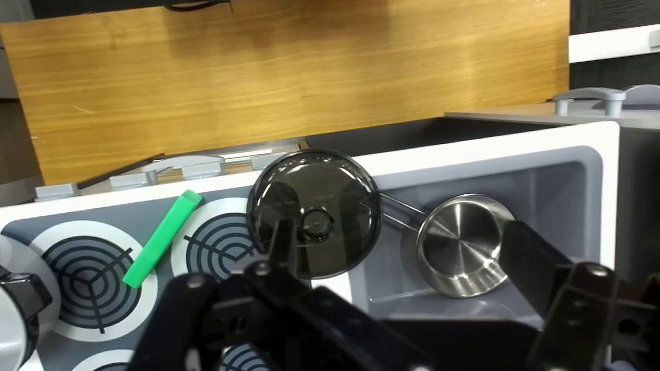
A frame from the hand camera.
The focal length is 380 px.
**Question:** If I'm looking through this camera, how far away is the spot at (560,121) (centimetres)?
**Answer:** 45.4 centimetres

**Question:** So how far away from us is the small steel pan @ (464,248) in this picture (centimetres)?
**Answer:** 44.0 centimetres

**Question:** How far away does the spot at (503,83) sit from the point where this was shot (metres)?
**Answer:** 0.876 metres

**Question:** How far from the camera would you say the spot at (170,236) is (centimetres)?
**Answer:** 31.3 centimetres

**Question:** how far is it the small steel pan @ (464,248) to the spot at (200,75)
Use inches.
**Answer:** 25.9 inches

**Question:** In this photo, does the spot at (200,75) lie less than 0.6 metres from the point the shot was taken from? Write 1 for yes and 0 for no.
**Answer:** 0

